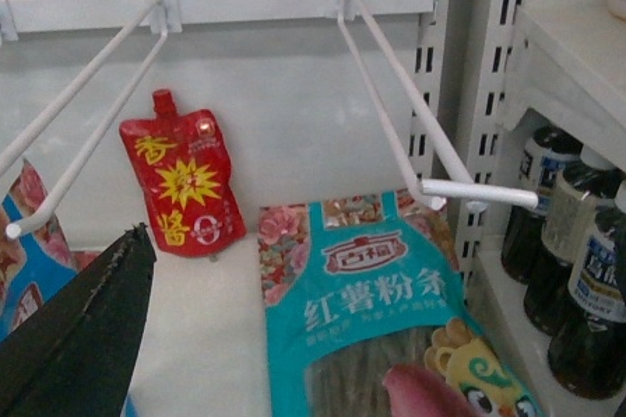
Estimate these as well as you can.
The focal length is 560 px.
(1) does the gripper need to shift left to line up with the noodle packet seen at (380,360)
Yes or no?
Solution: No
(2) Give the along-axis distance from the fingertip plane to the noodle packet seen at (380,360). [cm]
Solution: 19.4
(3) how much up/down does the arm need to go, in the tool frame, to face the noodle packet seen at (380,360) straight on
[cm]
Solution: down: 28.9
